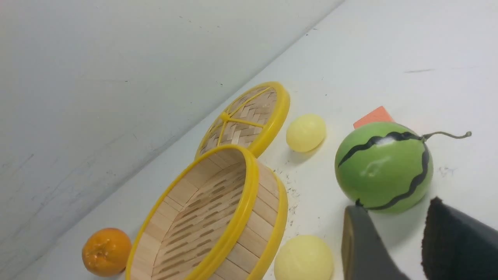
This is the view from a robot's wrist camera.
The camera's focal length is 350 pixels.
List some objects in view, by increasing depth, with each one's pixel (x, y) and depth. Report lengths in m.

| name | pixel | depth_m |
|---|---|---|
| yellow ball | [303, 257] | 0.298 |
| orange block | [380, 114] | 0.347 |
| yellow ball | [305, 133] | 0.433 |
| bamboo steamer basket | [224, 217] | 0.442 |
| woven bamboo steamer lid | [253, 121] | 0.571 |
| orange pumpkin | [106, 253] | 0.584 |

